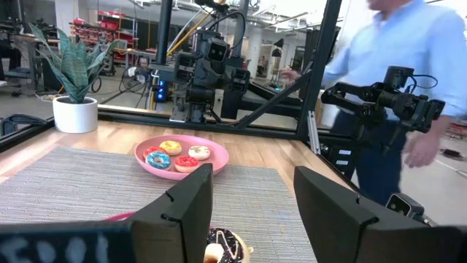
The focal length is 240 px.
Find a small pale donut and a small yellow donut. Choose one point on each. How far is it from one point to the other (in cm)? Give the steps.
Small pale donut: pixel (200, 152), depth ≈ 54.2 cm
Small yellow donut: pixel (172, 147), depth ≈ 54.7 cm
Difference in the image plane ≈ 6.6 cm
Depth difference = 54.7 − 54.2 = 0.5 cm
Distance = √(difference in the image plane² + depth difference²) = √(6.6² + 0.5²) = 6.6 cm
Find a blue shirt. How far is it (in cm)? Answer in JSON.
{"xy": [416, 41], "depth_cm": 76.7}
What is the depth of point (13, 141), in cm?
49.6
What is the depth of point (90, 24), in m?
3.631
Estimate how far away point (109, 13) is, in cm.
365.4
